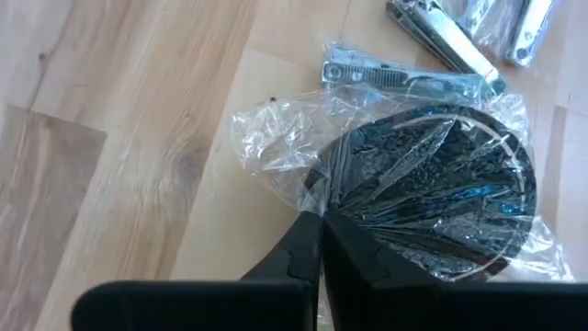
**Question:** Guess how far the metal clippers at pixel column 457, row 46 is from the lens. Give it in mm.
**Answer:** The distance from the camera to the metal clippers at pixel column 457, row 46 is 155 mm.

**Question:** Where along the depth axis is the round black packet at pixel column 432, row 194, counting from the camera in mm?
**Answer:** Seen from the camera, the round black packet at pixel column 432, row 194 lies at a depth of 120 mm.

**Question:** If I'm looking through this camera, how far away is pixel column 92, row 272 in mm?
**Answer:** The camera's distance to pixel column 92, row 272 comes out to 122 mm.

**Question:** I need the actual distance from the round black packet at pixel column 432, row 194 to pixel column 16, row 122, not the on-screen one. Give it in mm.
**Answer:** The 3D distance between the round black packet at pixel column 432, row 194 and pixel column 16, row 122 comes to 174 mm.

**Question:** What's the distance to pixel column 449, row 145 from the camera position in mm?
**Answer:** In camera coordinates, pixel column 449, row 145 has a depth of 121 mm.

**Question:** Please estimate how far the metal clippers at pixel column 457, row 46 lies from pixel column 209, row 258. Give it in mm.
**Answer:** The real-world distance between the metal clippers at pixel column 457, row 46 and pixel column 209, row 258 is approximately 163 mm.

**Question:** Which is closer to the camera if you compare pixel column 522, row 276 and pixel column 47, row 47?
**Answer:** Between pixel column 522, row 276 and pixel column 47, row 47, the one more in the foreground is pixel column 47, row 47.

